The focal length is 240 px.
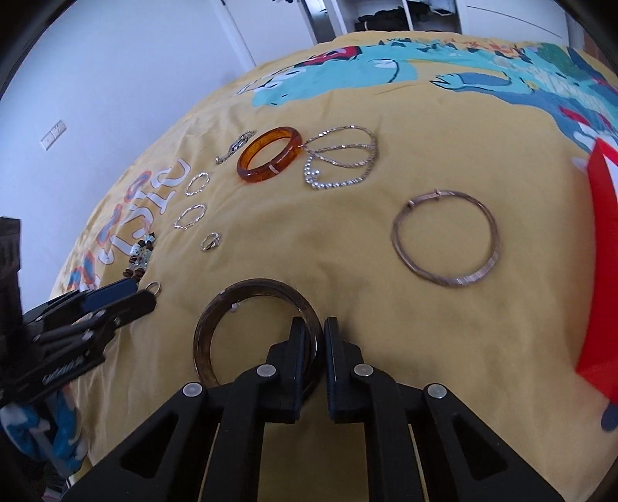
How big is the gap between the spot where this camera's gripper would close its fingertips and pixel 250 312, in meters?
0.040

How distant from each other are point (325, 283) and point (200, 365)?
0.286 feet

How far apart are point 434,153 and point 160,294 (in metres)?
0.248

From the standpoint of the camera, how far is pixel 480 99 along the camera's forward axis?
17.5 cm

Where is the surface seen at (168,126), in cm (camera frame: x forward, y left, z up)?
(123.3, 102.7, 96.3)

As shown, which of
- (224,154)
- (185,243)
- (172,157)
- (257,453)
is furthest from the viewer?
(172,157)

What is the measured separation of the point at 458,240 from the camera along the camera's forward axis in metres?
0.117

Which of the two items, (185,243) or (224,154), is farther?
(224,154)

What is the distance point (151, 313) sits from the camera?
0.157 metres

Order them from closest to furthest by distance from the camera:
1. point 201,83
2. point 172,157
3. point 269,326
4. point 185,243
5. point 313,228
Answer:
point 269,326
point 313,228
point 185,243
point 172,157
point 201,83

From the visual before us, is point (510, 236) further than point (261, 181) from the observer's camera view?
No

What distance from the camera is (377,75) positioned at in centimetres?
28.8

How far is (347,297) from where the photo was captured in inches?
4.79

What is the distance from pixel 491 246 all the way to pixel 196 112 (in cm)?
73.8

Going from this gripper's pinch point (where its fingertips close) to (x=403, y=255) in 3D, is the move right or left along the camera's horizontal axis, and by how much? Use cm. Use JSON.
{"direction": "right", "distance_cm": 4.7}

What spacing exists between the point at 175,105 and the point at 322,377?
192.4 centimetres

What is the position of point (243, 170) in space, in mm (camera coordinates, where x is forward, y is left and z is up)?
(218, 71, 93)

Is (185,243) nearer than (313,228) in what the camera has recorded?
No

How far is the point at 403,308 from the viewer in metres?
0.109

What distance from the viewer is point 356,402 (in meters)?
0.067

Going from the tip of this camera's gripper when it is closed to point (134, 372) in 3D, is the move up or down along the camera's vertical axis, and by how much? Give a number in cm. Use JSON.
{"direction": "down", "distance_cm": 4.6}

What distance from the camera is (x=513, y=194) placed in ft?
0.380

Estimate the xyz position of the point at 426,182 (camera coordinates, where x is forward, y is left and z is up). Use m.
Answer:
(0.145, -0.077, 0.056)

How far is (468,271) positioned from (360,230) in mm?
68

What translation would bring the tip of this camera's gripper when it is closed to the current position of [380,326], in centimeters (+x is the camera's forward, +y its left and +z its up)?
(-2.1, -3.0, 0.7)

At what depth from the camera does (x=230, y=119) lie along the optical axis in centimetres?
34.5

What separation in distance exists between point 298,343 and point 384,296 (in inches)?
1.93
